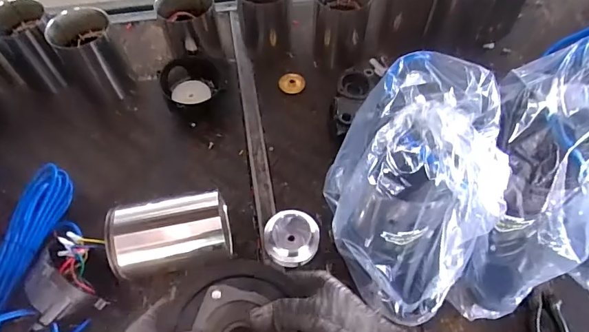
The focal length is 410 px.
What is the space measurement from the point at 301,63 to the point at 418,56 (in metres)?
0.59

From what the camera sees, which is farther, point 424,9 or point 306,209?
point 424,9

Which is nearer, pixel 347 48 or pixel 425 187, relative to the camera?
pixel 425 187

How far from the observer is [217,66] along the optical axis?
0.94 meters

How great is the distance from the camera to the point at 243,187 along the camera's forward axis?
798mm

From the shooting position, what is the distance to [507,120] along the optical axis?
1.506 ft

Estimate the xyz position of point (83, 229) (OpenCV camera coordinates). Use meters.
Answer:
(-0.385, 0.115, 0.756)

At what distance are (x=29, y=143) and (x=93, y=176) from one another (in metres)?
0.19

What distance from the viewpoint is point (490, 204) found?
40.0 cm

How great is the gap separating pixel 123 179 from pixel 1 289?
27.0 centimetres

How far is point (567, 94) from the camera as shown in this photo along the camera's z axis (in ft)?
1.39

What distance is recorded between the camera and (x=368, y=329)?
0.36 meters

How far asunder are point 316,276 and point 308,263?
0.31 meters

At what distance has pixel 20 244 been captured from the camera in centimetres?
68.8

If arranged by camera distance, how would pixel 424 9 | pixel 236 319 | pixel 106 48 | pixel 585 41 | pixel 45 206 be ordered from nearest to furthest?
pixel 236 319, pixel 585 41, pixel 45 206, pixel 106 48, pixel 424 9

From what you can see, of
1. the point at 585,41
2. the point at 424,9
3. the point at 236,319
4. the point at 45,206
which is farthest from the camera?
the point at 424,9

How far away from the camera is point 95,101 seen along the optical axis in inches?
36.30

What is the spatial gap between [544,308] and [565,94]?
0.40 metres

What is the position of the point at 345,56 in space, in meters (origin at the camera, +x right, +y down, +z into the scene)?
(0.118, -0.252, 0.951)

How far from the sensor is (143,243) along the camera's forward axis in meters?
0.63

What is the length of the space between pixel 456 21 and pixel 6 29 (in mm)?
982

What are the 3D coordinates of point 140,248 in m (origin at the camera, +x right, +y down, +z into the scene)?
(-0.232, 0.124, 0.624)

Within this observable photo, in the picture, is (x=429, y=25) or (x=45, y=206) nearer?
(x=45, y=206)
